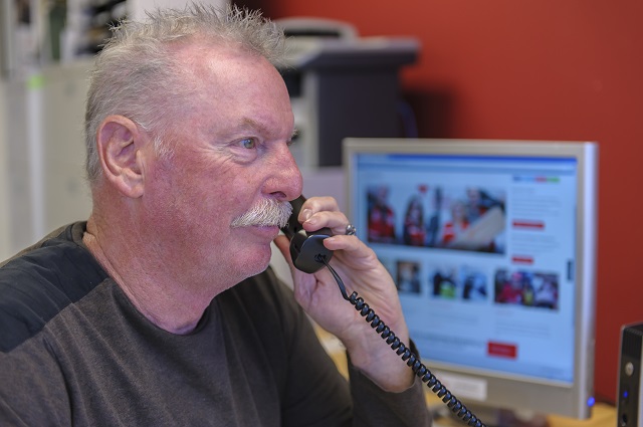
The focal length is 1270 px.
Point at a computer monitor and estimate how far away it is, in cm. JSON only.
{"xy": [488, 261], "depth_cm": 142.5}
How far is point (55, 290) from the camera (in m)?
1.124
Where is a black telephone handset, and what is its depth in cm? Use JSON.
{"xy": [306, 242], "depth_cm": 126.3}
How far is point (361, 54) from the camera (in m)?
1.855
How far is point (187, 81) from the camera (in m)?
1.152
